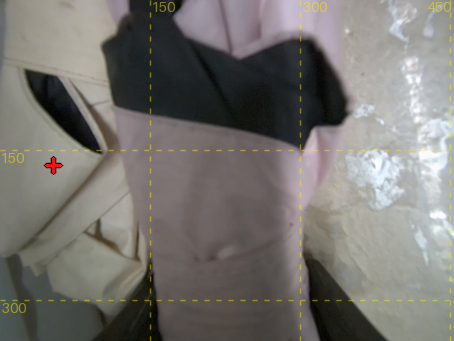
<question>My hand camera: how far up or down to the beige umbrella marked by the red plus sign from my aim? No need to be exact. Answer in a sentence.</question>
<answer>The vertical component of the beige umbrella marked by the red plus sign's offset from the gripper axis, in the wrist image, is 6 cm up.</answer>
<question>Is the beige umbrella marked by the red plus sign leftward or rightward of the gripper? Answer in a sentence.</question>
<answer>Relative to the end effector, the beige umbrella marked by the red plus sign falls on the left.</answer>
